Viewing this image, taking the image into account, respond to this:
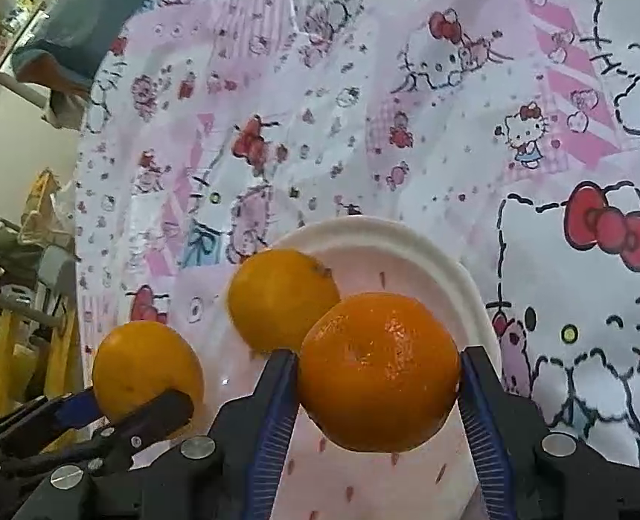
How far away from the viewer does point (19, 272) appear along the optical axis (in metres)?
1.922

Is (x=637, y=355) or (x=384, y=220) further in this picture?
(x=384, y=220)

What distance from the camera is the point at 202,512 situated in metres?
0.068

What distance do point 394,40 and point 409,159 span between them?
0.090 meters

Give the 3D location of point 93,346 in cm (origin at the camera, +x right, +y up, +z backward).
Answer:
(-25.0, -9.4, -45.4)

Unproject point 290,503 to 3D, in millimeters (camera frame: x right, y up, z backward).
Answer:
(-19, -131, -224)

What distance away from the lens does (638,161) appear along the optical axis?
0.159 m

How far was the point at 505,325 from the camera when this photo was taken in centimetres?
18.4

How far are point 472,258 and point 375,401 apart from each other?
0.126 metres

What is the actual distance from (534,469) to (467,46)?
0.833ft

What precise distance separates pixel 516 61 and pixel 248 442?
0.787 feet

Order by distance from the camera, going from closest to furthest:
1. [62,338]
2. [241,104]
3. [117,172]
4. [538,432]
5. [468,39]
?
[538,432] < [468,39] < [241,104] < [117,172] < [62,338]

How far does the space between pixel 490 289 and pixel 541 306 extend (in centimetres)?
2.8

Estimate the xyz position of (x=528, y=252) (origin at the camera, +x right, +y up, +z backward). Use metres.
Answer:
(0.089, 0.003, -0.183)

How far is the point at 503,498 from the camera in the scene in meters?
0.069

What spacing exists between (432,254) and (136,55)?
427mm

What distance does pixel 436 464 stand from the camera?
0.600 ft

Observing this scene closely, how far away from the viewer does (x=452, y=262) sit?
199 millimetres

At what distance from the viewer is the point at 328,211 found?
27.2 centimetres

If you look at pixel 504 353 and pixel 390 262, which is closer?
pixel 504 353

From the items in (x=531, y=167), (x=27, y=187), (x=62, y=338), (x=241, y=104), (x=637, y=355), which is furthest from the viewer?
(x=27, y=187)

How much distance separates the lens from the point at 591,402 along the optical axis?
145mm

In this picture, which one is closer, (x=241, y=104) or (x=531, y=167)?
(x=531, y=167)
